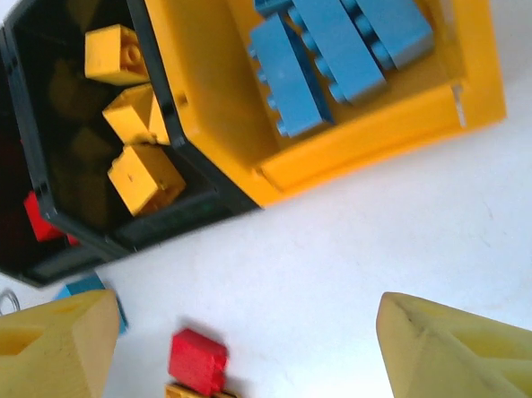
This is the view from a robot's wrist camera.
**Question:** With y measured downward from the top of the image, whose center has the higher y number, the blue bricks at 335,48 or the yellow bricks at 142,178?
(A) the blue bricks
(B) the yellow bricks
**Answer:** (B) the yellow bricks

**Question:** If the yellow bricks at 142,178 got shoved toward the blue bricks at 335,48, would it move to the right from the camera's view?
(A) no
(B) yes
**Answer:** (B) yes

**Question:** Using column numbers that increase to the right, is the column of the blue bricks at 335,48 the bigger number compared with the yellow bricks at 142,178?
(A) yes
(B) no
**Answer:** (A) yes

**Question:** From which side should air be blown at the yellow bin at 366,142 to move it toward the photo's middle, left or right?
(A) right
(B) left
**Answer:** (A) right

